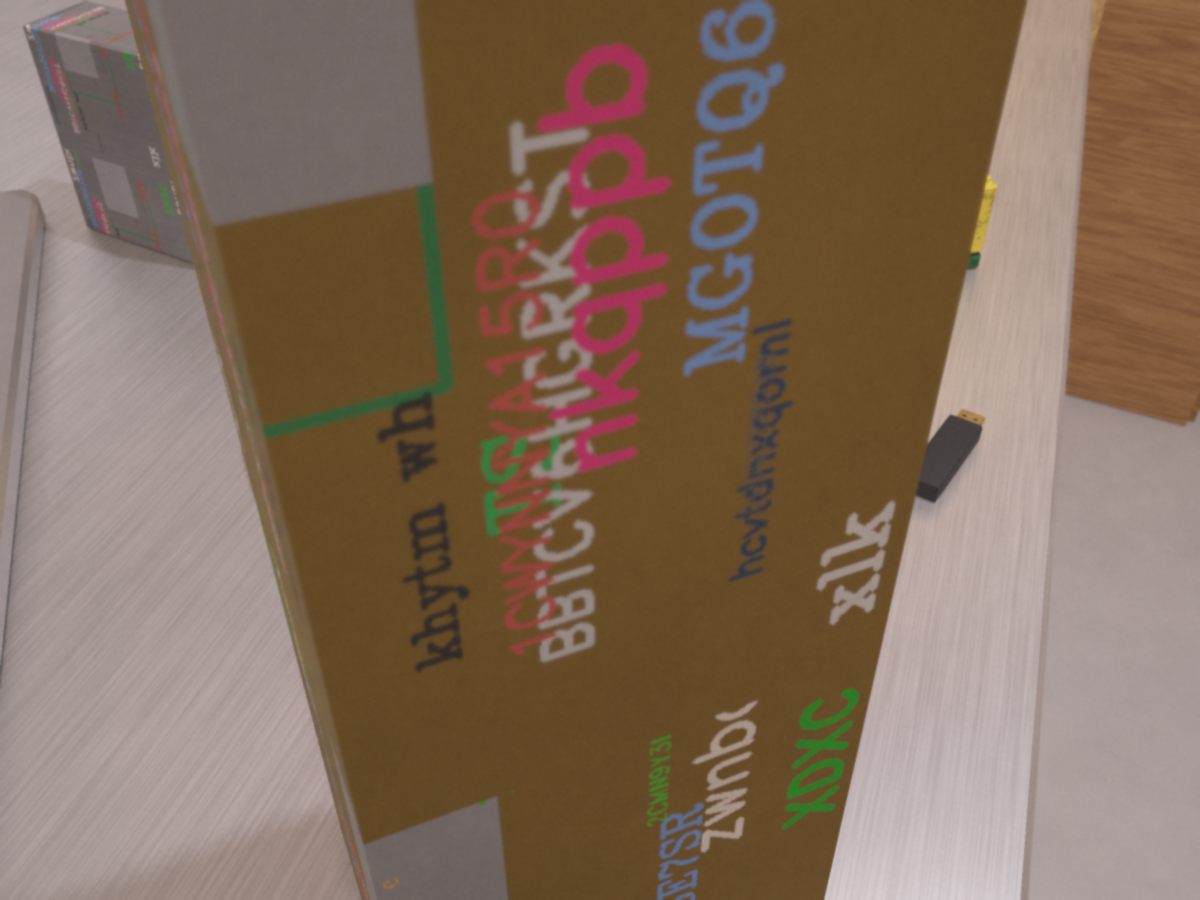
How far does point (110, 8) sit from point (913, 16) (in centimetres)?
40.8

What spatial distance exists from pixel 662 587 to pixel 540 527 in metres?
0.02

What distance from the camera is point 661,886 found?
17.7 cm

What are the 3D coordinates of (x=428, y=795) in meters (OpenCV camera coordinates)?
(-0.020, 0.041, 0.140)

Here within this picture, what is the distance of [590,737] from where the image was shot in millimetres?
146

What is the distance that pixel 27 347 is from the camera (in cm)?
39.9

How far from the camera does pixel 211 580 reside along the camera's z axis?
1.062 ft

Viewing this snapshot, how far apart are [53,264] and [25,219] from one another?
0.02 metres

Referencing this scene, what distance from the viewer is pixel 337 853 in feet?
0.85

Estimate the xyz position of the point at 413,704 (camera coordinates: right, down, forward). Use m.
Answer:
(-0.020, 0.028, 0.129)

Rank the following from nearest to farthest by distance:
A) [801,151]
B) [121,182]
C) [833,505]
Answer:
[801,151] < [833,505] < [121,182]

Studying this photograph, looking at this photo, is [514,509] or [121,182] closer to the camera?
[514,509]

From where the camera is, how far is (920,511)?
1.127 ft

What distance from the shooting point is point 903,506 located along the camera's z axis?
14.4 cm

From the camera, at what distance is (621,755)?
15.1 centimetres

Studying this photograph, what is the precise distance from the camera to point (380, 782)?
0.442ft

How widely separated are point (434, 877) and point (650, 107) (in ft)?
0.34

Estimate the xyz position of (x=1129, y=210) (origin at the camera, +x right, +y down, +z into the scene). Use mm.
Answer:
(549, -248, 1224)

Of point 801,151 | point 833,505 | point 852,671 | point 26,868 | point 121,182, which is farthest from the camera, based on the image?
point 121,182

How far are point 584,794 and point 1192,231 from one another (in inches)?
49.00

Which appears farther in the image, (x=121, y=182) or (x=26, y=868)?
(x=121, y=182)

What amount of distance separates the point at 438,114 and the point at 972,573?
26.8cm

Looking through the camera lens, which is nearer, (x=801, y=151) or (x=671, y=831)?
(x=801, y=151)
